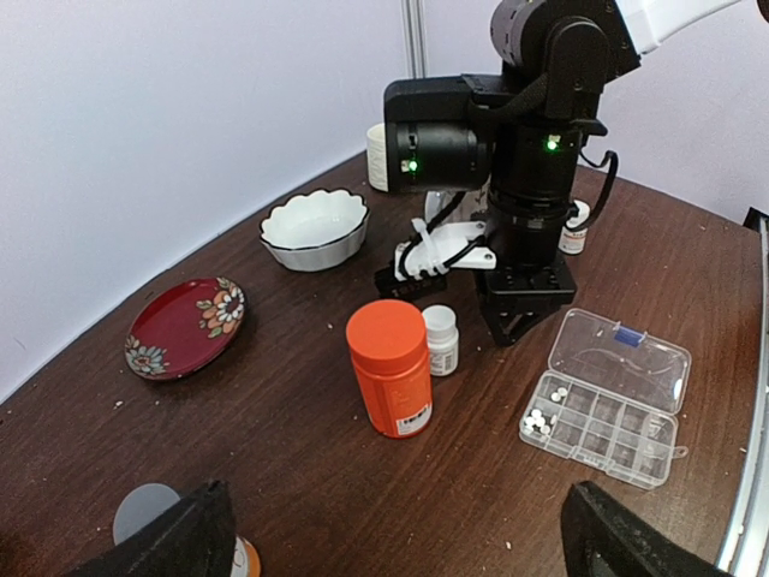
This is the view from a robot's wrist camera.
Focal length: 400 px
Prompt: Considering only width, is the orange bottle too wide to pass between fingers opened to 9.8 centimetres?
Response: No.

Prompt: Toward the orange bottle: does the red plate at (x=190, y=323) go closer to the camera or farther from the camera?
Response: Closer.

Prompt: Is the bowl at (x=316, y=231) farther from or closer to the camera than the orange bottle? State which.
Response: Farther.

